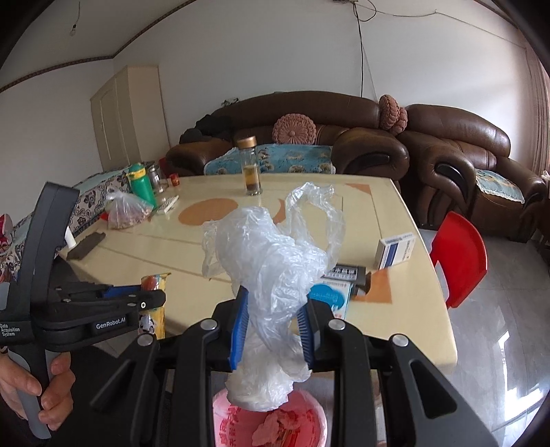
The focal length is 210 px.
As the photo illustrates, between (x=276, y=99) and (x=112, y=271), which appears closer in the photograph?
(x=112, y=271)

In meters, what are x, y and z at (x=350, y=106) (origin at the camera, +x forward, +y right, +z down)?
(1.512, 0.680, -1.097)

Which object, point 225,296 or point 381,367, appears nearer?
point 381,367

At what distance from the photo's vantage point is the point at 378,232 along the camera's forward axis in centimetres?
48.3

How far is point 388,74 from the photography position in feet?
4.496

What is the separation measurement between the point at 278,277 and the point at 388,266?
0.362m

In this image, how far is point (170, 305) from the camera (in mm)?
351

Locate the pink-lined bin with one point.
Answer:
(309, 418)

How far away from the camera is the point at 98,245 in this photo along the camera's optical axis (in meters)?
0.576

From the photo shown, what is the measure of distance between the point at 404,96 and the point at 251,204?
6.442 feet

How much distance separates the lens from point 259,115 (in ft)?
5.870

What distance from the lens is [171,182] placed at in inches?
41.37

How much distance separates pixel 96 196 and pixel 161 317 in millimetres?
1899

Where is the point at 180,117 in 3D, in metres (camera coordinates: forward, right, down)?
(2.344, -1.242, -1.542)

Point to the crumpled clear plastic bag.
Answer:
(272, 261)

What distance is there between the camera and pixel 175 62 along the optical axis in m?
1.903

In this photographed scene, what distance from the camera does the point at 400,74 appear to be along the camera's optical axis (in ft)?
4.322

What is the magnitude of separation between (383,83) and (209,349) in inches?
90.20

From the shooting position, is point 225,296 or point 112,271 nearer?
point 225,296
